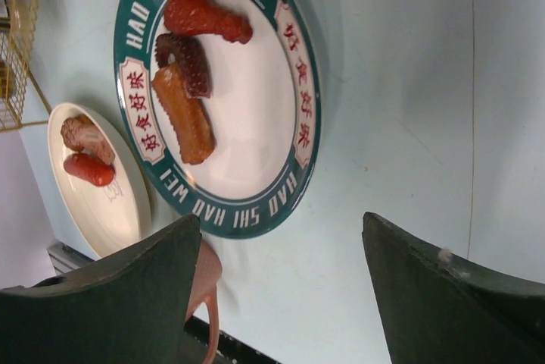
Would shoving the red sausage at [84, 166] leftward bring it closer to the middle of the picture?
[A] yes
[B] no
-> B
Is less or more of the red sausage found on the photo's left half than on its right half?
[A] less
[B] more
-> B
